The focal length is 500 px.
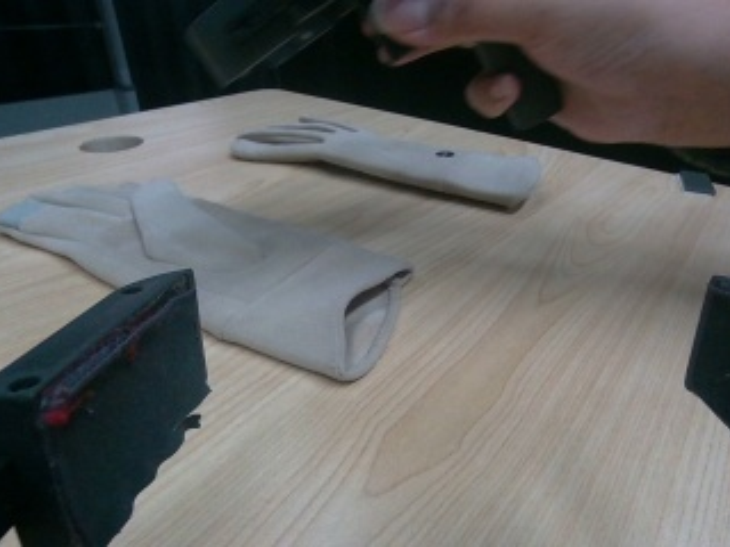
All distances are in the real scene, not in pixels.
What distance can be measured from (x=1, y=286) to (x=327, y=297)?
0.16 metres

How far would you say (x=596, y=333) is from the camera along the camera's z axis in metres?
0.21

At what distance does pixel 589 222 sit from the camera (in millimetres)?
305

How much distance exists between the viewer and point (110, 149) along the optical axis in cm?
44.2

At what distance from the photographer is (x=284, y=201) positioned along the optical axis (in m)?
0.34

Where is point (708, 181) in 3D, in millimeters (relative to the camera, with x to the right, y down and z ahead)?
(263, -71, 359)

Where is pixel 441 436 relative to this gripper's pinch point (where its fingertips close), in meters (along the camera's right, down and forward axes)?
(0.008, 0.047, 0.053)

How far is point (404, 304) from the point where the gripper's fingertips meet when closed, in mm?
120

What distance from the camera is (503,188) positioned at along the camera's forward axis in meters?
0.33

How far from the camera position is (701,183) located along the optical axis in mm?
357

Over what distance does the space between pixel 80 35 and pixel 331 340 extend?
158.3 cm

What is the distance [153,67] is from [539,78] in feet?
5.04

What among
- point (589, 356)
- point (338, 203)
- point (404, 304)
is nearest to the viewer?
point (589, 356)

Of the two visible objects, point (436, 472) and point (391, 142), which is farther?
point (391, 142)

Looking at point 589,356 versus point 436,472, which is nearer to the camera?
point 436,472

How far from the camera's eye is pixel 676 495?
0.470 feet

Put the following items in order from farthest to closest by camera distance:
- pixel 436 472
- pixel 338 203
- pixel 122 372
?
pixel 338 203, pixel 436 472, pixel 122 372

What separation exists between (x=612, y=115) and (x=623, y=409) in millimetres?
120

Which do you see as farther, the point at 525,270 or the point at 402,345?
the point at 525,270

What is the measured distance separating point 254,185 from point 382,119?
21.5cm

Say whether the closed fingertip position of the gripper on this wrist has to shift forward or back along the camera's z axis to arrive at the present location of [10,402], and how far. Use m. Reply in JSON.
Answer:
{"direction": "back", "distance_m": 0.056}

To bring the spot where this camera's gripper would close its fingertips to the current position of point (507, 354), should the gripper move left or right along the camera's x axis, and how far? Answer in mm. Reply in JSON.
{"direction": "right", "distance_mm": 41}

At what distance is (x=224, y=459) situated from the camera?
0.523 feet

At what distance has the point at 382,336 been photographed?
0.21 meters

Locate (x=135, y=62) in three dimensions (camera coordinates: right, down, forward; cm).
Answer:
(-66.5, -61.5, 148.4)

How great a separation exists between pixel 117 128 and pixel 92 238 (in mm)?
242

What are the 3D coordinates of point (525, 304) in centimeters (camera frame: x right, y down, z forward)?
(7.7, 1.5, 23.0)
